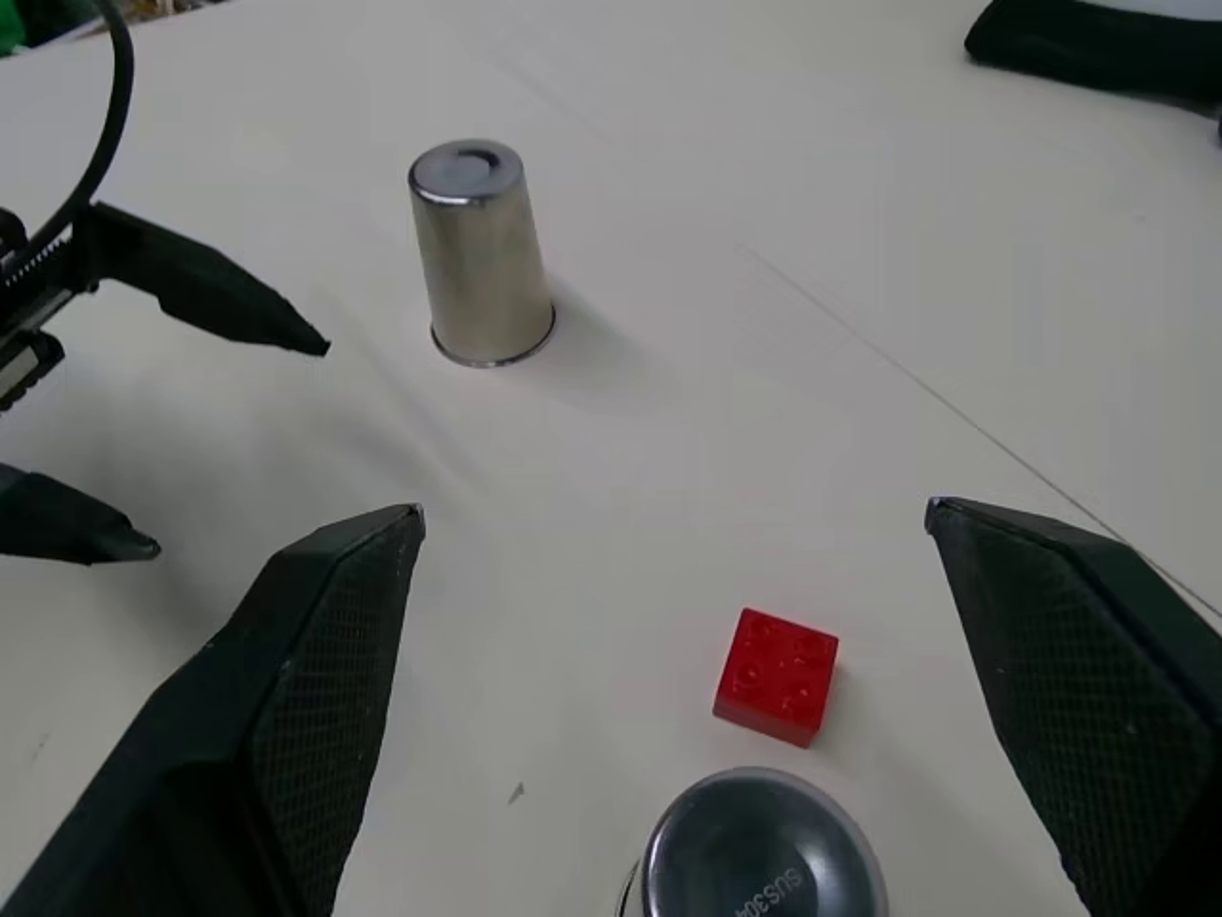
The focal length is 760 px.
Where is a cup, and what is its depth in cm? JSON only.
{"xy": [762, 856], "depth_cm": 14.7}
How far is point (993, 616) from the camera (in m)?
0.086
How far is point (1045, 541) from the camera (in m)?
0.077
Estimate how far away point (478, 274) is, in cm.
29.8
